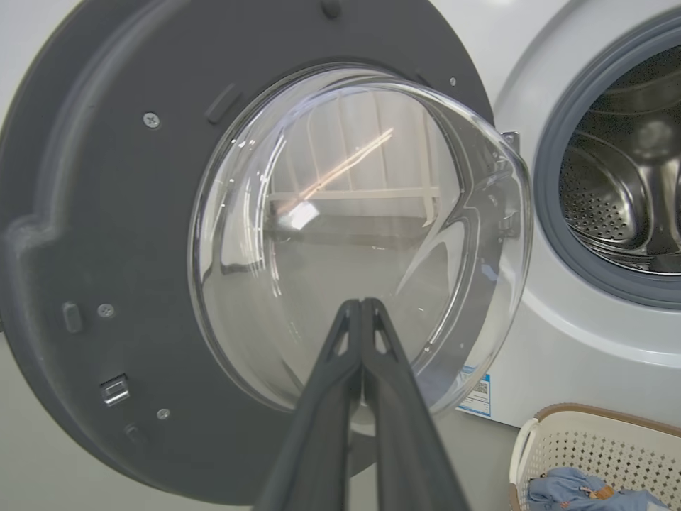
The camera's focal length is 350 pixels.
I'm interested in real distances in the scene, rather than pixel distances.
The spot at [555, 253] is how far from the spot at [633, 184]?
34.6 centimeters
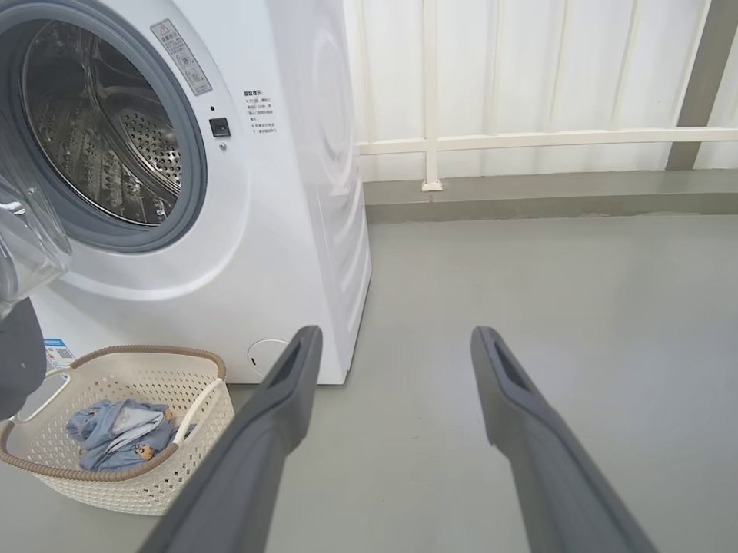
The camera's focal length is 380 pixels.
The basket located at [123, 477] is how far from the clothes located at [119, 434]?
12.9 centimeters
